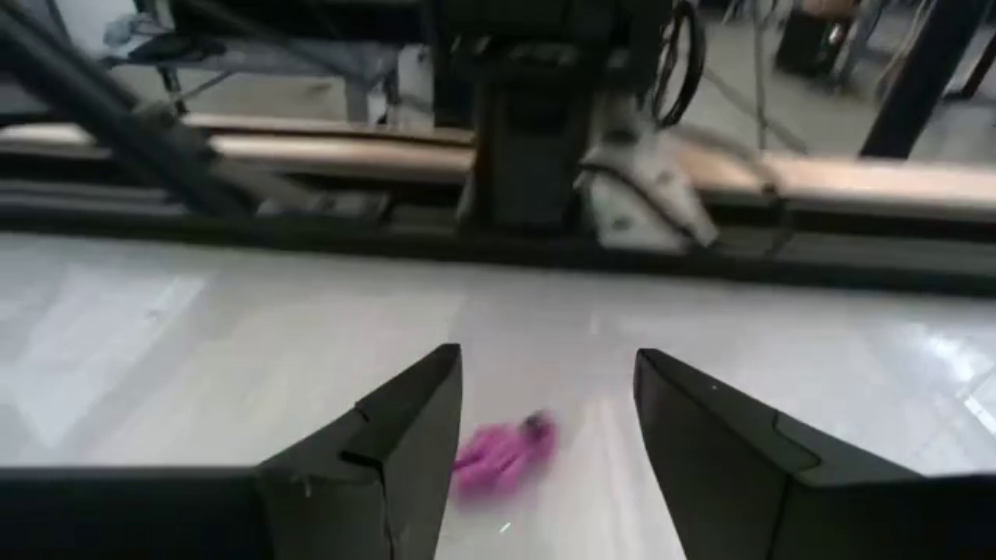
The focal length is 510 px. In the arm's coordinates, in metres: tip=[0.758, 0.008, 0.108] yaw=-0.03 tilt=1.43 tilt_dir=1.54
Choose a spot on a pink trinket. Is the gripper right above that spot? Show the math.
Pink trinket: at (501, 453)
Spot straight below the gripper: (534, 539)
Offset right in the image ≈ -0.010 m
Offset up in the image ≈ 0.026 m
Image right, in the arm's axes = (cos(yaw), sin(yaw)) = (cos(-0.03), sin(-0.03)) = (1.000, -0.030)
Image up, in the arm's axes = (-sin(yaw), cos(yaw)) = (0.030, 1.000)
Move = offset right × image right + offset up × image up = -0.010 × (1.000, -0.030) + 0.026 × (0.030, 1.000) = (-0.009, 0.026) m
Target = tip + move = (0.758, 0.008) + (-0.009, 0.026) = (0.749, 0.034) m
Length of the move = √((-0.009)² + 0.026²) = 0.028 m
Lined up (within 0.02 m)? 0.028 ≥ 0.02, so no
